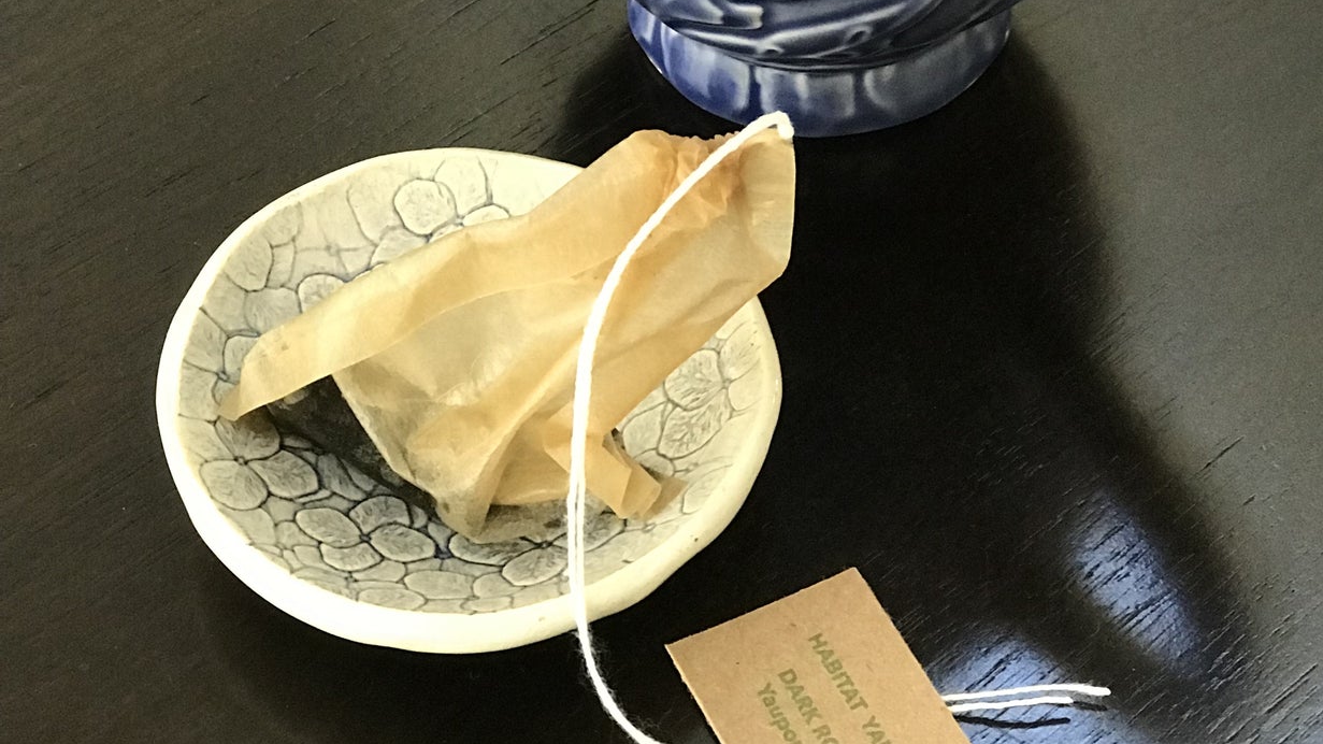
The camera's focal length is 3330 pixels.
How distant is the kraft paper tea tag at (x=831, y=724) from the white ceramic dish at (x=358, y=516), in metres?
=> 0.061 m.
How distant is pixel (x=399, y=81) from the mug foot at (x=819, y=84), in metres?
=> 0.057 m.
How distant is the used tea bag at (x=526, y=319) from pixel (x=1175, y=641), in metres?
=> 0.085 m.
How distant is pixel (x=569, y=712) from pixel (x=998, y=416), in metres?
=> 0.067 m.
the depth at the used tea bag at (x=526, y=319), in metres?
=> 0.395 m.
Please determine whether pixel (x=399, y=81) is closer to the camera than the kraft paper tea tag.
=> No.
What is the distance between the camera and the mug foot, in metres?
=> 0.436 m.
